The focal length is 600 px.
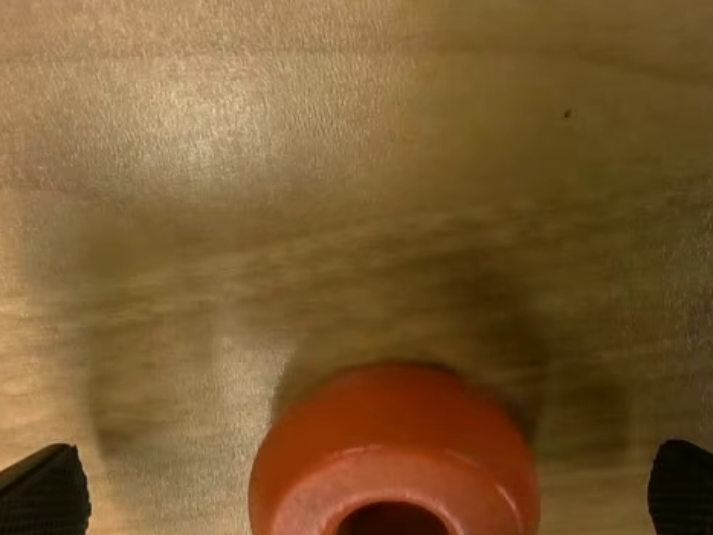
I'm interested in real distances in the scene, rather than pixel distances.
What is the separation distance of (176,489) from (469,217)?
0.07 metres

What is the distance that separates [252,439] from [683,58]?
0.281 feet

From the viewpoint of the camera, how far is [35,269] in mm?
91

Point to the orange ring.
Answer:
(457, 456)

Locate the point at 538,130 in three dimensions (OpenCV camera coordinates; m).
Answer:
(0.024, -0.018, 0.080)

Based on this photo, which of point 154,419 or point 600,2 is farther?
point 154,419

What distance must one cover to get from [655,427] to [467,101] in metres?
0.06

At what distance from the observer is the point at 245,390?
0.321 ft

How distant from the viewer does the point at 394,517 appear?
0.306 ft

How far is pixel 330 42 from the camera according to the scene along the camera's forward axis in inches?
3.04

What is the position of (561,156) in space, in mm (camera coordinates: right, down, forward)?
(28, -15, 81)

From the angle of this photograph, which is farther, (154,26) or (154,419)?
(154,419)

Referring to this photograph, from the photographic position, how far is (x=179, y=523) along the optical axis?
0.11 meters

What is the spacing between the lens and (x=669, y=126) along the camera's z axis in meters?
0.08

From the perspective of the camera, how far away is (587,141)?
80mm

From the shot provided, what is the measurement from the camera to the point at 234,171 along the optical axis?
3.31 inches

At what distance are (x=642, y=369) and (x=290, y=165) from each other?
0.06 metres
